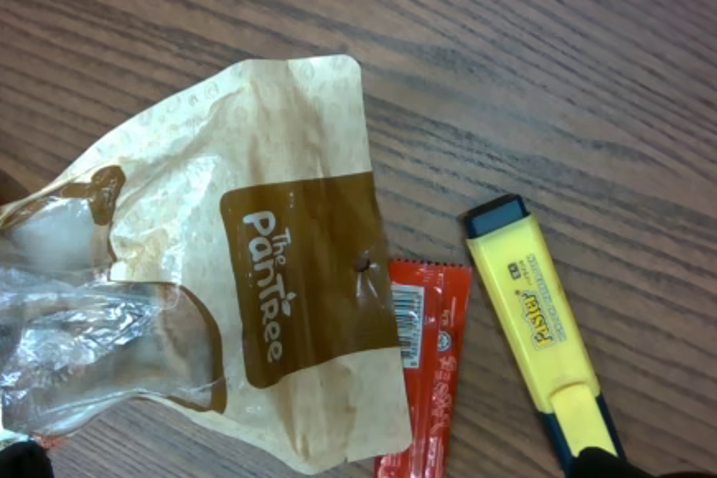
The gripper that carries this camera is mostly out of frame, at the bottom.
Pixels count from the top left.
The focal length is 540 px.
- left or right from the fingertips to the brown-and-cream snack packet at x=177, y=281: left
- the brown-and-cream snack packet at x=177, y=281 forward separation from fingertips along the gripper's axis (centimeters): 10.2
